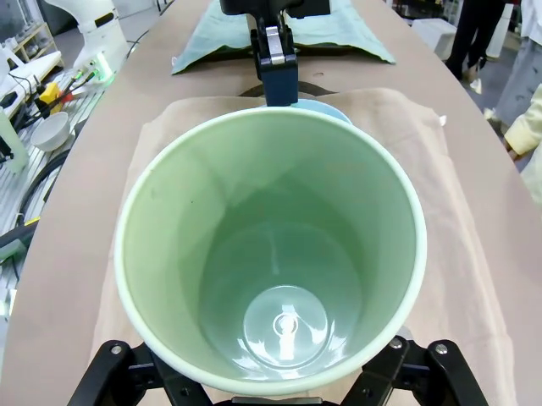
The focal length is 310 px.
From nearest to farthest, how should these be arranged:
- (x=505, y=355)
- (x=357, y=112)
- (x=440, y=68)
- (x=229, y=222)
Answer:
(x=229, y=222), (x=505, y=355), (x=357, y=112), (x=440, y=68)

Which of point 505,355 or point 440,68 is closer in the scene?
point 505,355

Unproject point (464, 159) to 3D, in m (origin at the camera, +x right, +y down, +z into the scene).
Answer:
(0.216, -0.057, 0.301)

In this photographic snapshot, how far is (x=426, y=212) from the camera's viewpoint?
256 millimetres

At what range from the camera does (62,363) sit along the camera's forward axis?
0.203 metres

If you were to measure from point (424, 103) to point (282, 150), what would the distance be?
32.8 centimetres

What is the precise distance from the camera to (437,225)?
0.247 meters

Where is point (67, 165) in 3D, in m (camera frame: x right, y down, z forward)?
(-0.278, -0.059, 0.344)

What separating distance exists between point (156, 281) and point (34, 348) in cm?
23.9

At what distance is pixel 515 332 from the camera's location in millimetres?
191

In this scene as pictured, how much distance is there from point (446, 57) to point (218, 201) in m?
2.725

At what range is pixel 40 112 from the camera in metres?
0.641

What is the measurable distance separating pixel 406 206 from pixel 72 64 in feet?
12.067

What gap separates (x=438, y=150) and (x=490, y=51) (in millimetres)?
2939

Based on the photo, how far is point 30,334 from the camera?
0.216 m

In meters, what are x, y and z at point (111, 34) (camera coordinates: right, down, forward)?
(-0.443, -0.477, 0.656)

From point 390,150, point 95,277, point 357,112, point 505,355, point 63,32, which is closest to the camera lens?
point 505,355

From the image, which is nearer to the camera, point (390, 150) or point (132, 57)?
point (390, 150)

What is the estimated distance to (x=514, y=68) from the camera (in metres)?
1.233

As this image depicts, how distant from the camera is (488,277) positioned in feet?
0.732

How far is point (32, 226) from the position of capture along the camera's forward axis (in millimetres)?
415

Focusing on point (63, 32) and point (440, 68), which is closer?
point (440, 68)

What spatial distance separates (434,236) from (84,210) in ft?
1.167
